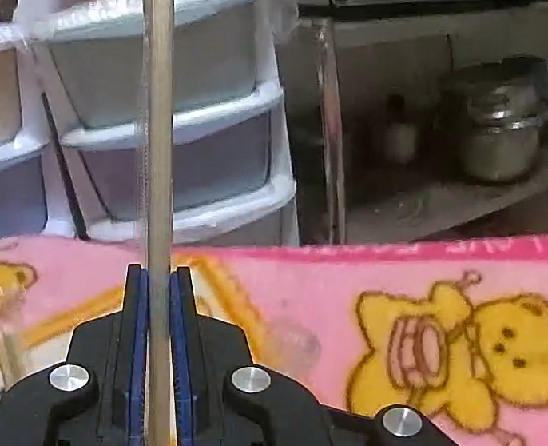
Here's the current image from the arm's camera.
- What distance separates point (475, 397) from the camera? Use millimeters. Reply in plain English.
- About 341mm.
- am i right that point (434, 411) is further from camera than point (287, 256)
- nope
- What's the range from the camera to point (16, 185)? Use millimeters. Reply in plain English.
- Depth: 664mm.
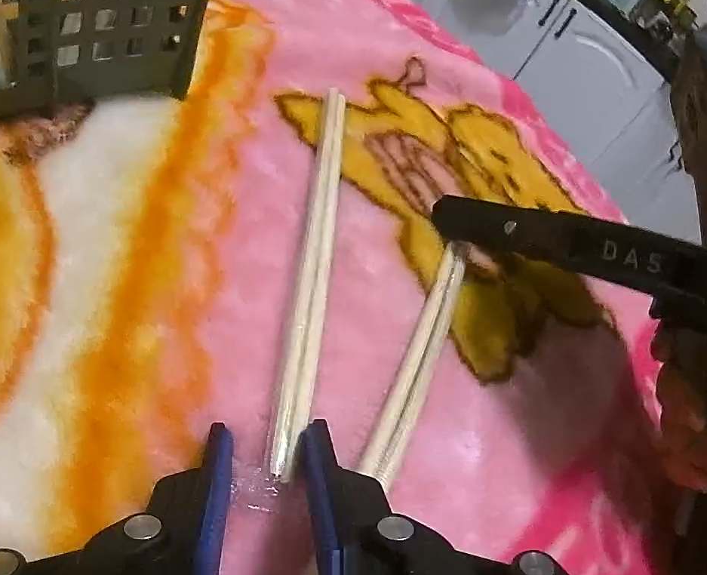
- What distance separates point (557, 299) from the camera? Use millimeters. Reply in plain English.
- About 220mm.
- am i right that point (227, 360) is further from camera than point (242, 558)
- yep
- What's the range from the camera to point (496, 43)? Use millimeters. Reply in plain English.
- Depth: 1369mm.
